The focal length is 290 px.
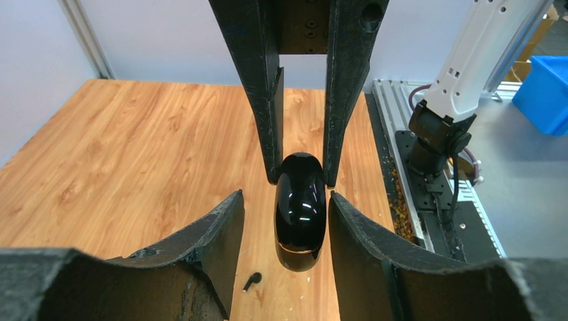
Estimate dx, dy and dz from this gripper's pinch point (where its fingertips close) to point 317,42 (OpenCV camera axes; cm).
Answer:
(1.7, -8.4, 0.9)

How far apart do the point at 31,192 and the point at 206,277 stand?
1.948ft

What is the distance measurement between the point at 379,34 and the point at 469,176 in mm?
382

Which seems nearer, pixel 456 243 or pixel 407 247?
pixel 407 247

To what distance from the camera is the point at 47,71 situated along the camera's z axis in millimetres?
616

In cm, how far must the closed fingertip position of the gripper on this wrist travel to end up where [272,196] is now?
35.8

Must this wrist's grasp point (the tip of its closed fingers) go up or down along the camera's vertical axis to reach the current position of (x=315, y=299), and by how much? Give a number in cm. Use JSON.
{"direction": "down", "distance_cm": 16.6}

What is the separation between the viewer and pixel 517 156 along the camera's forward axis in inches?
23.05

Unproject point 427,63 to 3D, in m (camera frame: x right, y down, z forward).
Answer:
(0.351, -0.254, 0.730)

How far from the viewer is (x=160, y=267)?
0.165ft

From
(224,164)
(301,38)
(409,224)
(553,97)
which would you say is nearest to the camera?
(301,38)

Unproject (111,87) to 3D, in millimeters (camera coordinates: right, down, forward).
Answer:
(-440, -187, 711)

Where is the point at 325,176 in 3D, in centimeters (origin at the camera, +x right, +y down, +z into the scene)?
(1.8, 0.6, 14.0)

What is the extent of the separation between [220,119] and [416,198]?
1.412ft

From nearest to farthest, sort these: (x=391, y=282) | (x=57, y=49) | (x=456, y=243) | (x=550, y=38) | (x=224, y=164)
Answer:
(x=391, y=282), (x=456, y=243), (x=224, y=164), (x=57, y=49), (x=550, y=38)

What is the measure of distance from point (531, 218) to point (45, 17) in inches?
40.00

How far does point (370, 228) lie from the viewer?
9.9 cm

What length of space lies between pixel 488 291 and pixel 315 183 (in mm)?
92

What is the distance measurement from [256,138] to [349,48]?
50.1cm

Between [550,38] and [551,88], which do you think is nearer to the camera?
[551,88]

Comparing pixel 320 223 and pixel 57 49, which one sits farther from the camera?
pixel 57 49

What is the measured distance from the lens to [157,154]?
564mm

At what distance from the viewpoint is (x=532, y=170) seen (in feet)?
1.834

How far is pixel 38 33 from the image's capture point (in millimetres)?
591

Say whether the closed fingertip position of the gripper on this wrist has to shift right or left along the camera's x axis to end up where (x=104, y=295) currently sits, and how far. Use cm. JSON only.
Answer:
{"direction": "left", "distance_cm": 2.3}

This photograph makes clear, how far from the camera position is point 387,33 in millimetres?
680

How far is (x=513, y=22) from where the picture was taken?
33.3 centimetres
